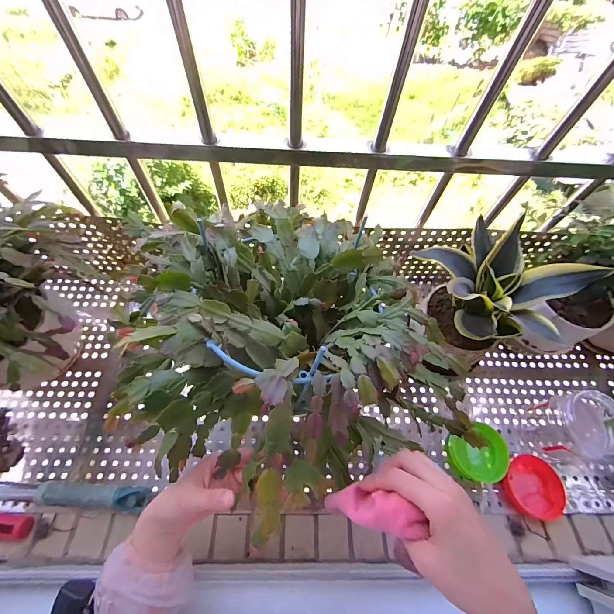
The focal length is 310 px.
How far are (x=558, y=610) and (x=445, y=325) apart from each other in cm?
43.8

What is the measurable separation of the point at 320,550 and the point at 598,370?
0.64 metres

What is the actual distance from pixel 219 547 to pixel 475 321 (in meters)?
0.49

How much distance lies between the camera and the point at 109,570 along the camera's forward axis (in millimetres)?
334

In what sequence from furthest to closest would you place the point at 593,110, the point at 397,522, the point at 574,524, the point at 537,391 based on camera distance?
the point at 537,391 → the point at 574,524 → the point at 593,110 → the point at 397,522

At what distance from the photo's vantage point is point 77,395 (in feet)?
1.79

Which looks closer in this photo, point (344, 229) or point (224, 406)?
point (224, 406)

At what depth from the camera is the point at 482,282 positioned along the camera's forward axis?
454 mm

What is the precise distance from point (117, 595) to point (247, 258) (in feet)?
1.25

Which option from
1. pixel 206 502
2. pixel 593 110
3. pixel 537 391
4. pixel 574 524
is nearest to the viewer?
pixel 206 502

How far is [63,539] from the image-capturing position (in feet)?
1.44

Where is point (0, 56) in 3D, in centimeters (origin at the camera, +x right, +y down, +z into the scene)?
(-34.5, -28.2, 34.9)

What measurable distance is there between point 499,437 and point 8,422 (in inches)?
32.69

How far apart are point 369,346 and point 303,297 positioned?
10.5 centimetres

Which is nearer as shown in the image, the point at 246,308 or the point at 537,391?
the point at 246,308

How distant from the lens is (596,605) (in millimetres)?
407

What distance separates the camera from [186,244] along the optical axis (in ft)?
1.01

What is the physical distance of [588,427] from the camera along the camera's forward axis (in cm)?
53.4

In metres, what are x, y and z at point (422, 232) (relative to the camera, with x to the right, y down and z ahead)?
(0.201, -0.130, 0.540)

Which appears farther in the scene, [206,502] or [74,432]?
[74,432]

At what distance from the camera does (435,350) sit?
312 millimetres

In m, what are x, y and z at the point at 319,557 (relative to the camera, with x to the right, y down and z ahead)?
(0.017, 0.363, 0.451)

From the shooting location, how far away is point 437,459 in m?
0.53
